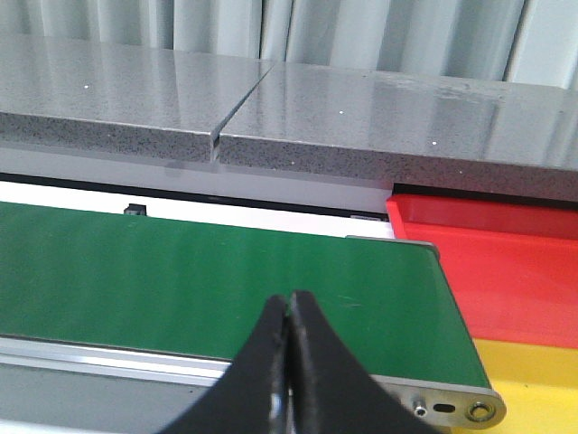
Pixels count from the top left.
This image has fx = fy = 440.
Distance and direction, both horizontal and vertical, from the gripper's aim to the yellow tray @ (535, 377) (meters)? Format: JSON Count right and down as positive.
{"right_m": 0.179, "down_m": 0.159}

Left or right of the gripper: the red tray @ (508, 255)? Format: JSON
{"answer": "right"}

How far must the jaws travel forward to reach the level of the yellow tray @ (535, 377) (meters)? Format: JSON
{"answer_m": 0.159}

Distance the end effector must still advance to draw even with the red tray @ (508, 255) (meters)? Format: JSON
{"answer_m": 0.342}

